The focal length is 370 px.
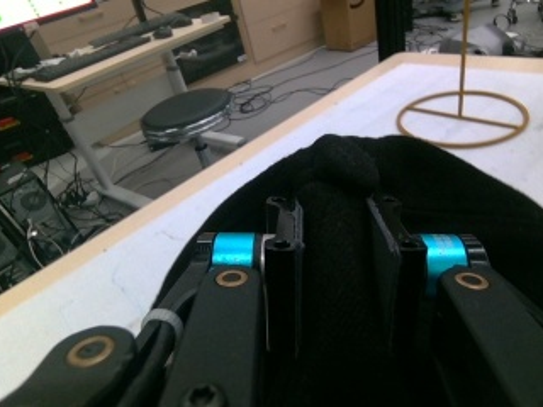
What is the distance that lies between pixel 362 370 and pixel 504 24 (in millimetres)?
3226

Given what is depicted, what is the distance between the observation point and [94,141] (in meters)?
1.743

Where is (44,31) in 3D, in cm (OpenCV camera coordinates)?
(-120.5, -91.9, 203.5)

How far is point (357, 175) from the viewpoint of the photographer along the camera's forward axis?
115 millimetres

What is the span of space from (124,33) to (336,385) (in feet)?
6.183

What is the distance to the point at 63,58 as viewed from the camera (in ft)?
4.974

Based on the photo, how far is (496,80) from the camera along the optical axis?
1.734 ft

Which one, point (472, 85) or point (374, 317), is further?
point (472, 85)

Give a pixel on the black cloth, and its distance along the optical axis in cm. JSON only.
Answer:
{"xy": [343, 246], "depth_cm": 9.3}

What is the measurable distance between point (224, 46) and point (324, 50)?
896 millimetres

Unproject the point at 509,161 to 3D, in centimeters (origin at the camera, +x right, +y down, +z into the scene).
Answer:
(25.3, -4.4, 37.3)

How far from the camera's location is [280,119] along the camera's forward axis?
214.3 cm

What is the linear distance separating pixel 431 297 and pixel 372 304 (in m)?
0.013

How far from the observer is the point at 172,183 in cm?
183.9

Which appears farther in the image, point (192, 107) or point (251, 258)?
point (192, 107)

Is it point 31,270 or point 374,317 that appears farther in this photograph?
point 31,270

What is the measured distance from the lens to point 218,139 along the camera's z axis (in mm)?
1941

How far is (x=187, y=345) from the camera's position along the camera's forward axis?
55 mm
